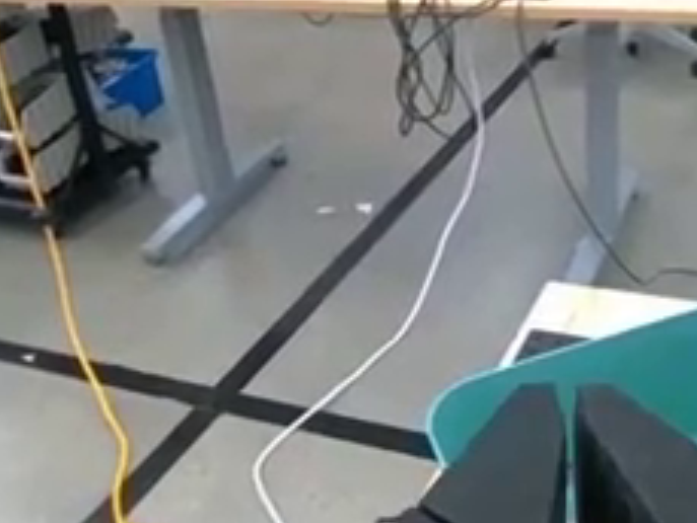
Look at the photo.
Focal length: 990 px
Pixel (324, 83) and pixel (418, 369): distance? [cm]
192.2 cm
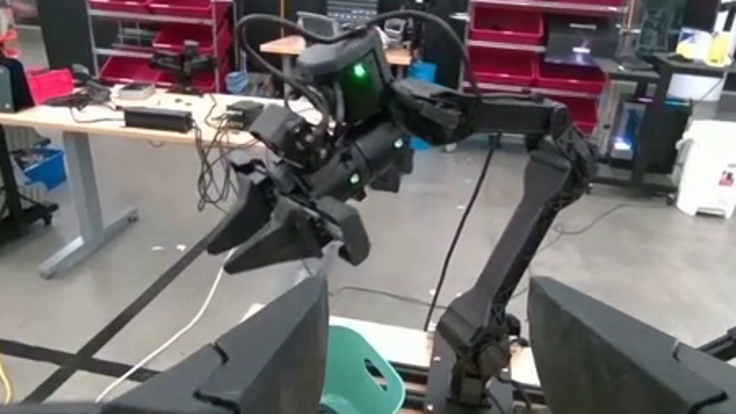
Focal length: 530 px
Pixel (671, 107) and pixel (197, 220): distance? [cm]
333.7 cm
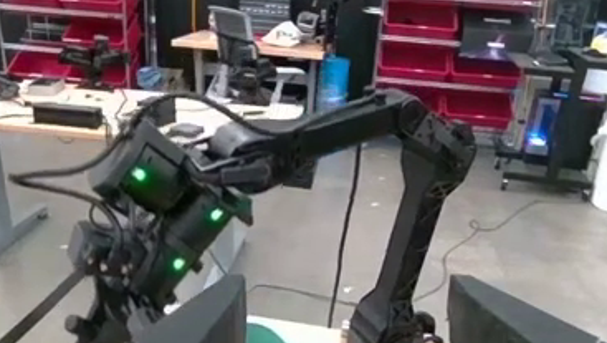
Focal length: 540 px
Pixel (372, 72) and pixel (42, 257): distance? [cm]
324.6 cm
